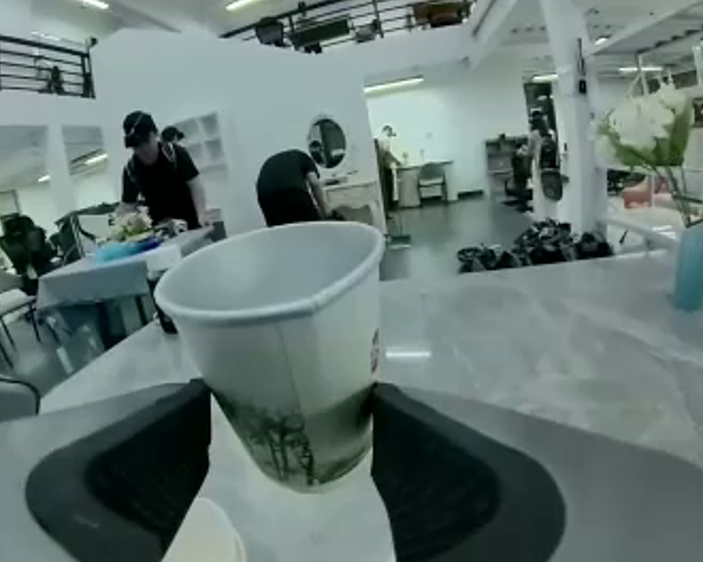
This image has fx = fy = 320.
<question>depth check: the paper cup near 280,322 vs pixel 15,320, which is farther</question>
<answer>pixel 15,320</answer>
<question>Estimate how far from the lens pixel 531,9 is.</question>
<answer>approximately 2.67m</answer>
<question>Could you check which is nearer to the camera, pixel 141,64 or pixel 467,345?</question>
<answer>pixel 467,345</answer>
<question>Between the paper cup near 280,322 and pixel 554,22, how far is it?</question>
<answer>approximately 3.27m</answer>
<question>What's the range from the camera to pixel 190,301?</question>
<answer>approximately 0.10m</answer>
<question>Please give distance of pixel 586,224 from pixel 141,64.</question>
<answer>approximately 5.28m</answer>
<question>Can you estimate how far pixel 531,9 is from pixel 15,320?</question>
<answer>approximately 6.94m</answer>
